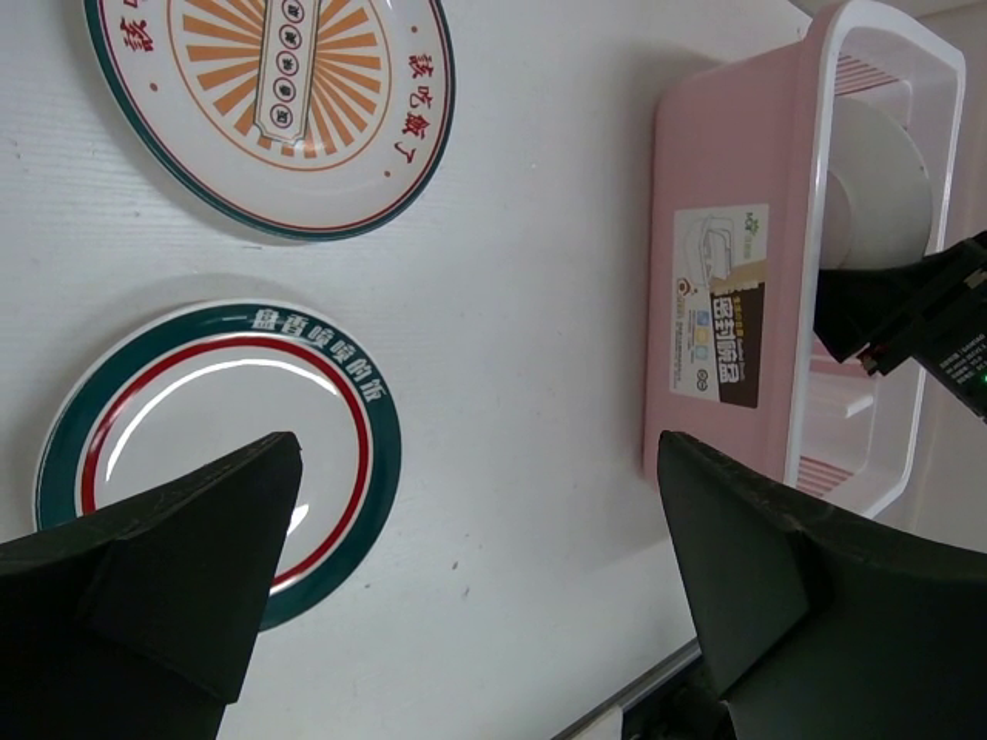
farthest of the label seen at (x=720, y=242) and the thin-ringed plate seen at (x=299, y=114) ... label
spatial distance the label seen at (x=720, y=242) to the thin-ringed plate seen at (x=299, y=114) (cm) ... 30.9
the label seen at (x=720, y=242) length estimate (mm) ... 147
